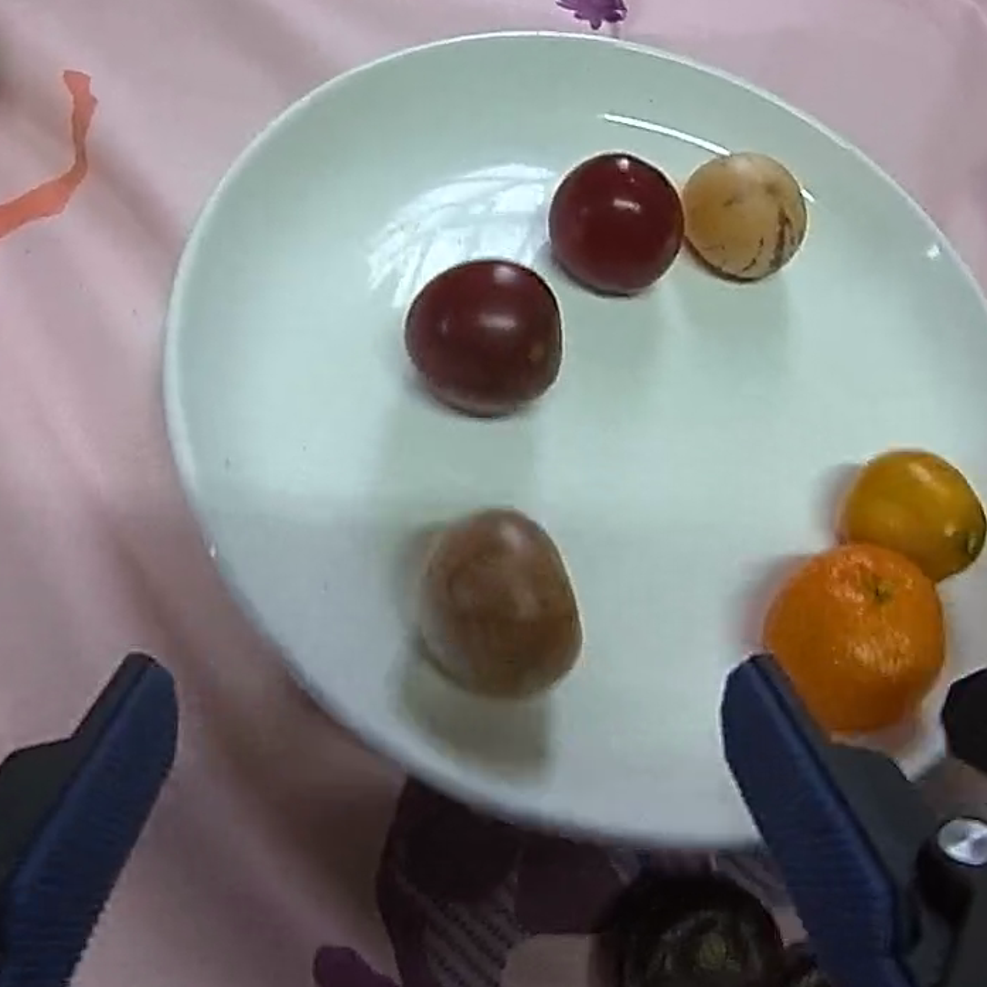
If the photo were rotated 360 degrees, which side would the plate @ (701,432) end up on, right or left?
right

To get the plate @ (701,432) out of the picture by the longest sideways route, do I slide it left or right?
left

